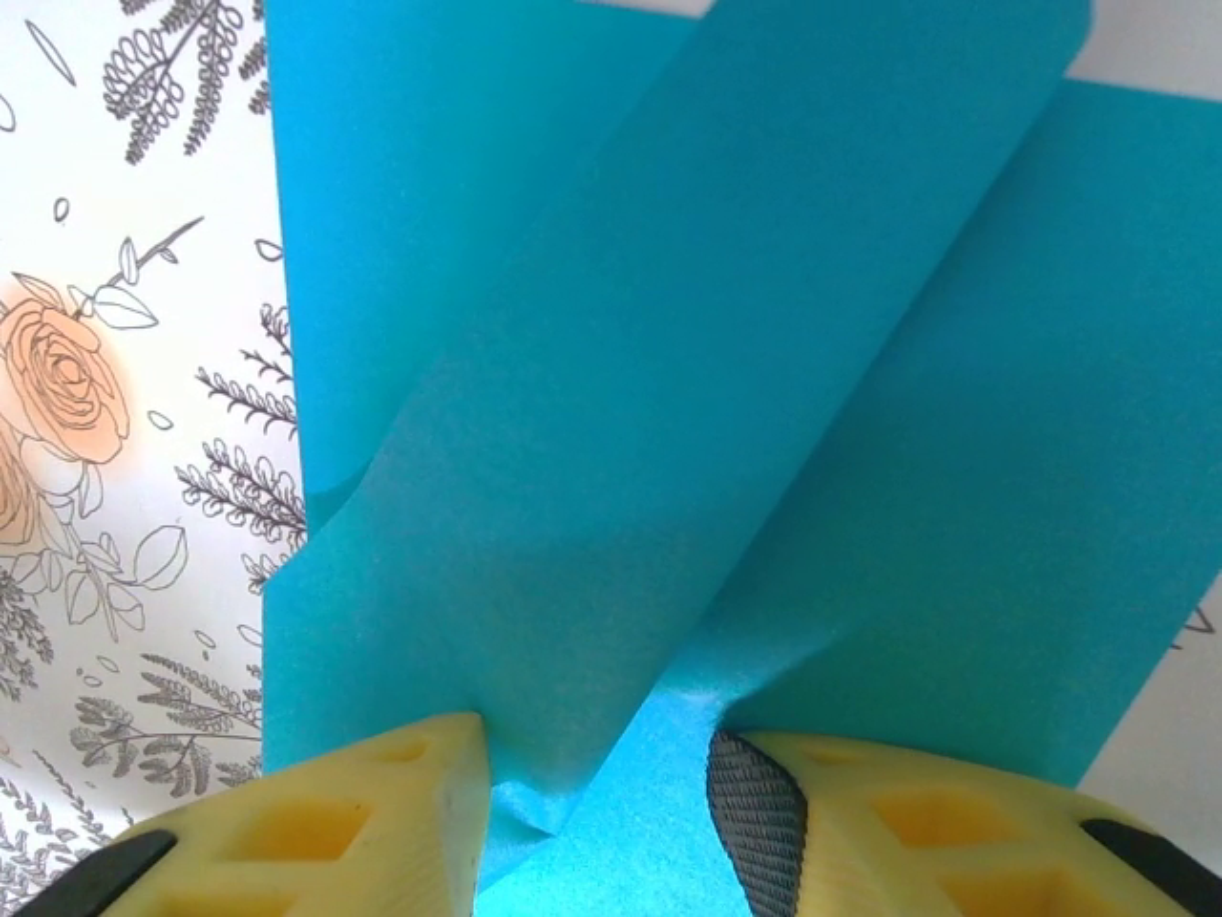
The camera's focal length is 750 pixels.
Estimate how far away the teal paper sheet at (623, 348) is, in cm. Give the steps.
Real size ≈ 3.3 cm
Opposite edges: (506, 270), (801, 467)
Apparent size = √((801 − 506)² + (467 − 270)²) = 355 px
Distance = focal length × real size ÷ apparent size = 750 × 3.3 ÷ 355 = 7.0 cm
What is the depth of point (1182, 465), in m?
0.059
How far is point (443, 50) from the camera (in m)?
0.069
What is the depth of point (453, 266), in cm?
7.8
